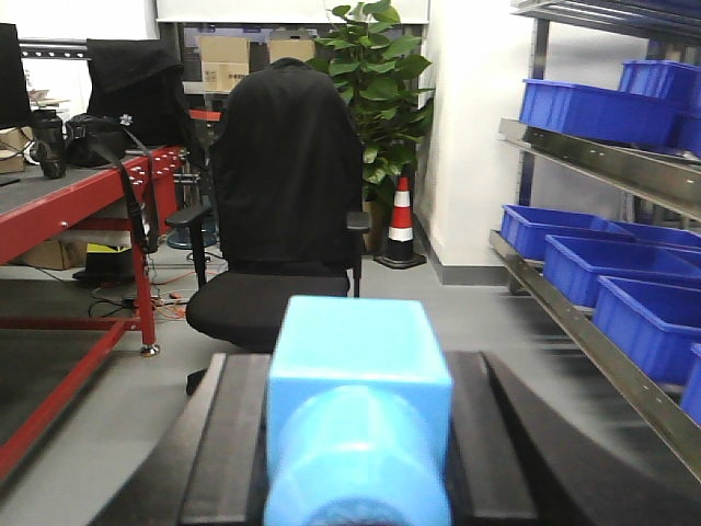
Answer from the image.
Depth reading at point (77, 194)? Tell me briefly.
1.6 m from the camera.
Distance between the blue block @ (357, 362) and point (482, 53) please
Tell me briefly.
Somewhere around 2.9 m.
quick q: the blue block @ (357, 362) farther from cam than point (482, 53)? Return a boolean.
false
